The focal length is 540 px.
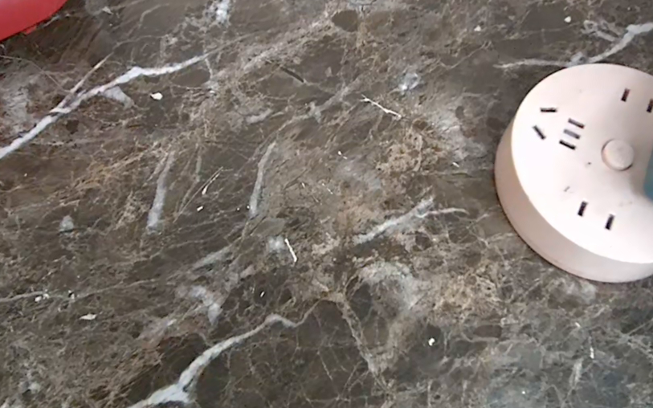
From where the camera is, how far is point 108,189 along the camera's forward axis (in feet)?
0.95

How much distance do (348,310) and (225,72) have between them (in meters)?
0.15

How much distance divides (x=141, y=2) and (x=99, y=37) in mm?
34

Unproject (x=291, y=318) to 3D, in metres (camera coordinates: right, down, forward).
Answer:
(-0.017, 0.052, 0.264)

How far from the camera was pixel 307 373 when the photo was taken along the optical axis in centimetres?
25.5

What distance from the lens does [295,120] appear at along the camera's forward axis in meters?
0.30

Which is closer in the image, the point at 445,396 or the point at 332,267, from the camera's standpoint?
the point at 445,396

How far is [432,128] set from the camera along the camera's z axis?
30.2 centimetres

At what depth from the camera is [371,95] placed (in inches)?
12.23

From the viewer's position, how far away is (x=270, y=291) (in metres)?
0.27

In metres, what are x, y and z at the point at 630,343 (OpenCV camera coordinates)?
(0.143, 0.061, 0.258)

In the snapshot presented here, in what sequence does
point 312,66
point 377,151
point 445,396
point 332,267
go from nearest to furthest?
point 445,396 < point 332,267 < point 377,151 < point 312,66

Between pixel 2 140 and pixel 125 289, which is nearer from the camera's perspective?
pixel 125 289

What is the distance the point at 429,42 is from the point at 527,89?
0.204 ft

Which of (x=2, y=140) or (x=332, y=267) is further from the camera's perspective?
(x=2, y=140)

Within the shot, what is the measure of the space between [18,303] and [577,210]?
274 mm

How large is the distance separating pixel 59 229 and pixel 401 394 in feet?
0.62

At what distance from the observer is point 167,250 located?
10.92 inches

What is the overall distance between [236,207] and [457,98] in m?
0.14

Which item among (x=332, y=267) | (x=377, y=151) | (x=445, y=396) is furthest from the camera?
(x=377, y=151)

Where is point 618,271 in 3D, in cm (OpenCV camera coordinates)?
(13.5, 2.9, 25.5)

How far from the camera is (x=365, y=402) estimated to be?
0.820ft

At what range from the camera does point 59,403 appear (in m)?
0.25
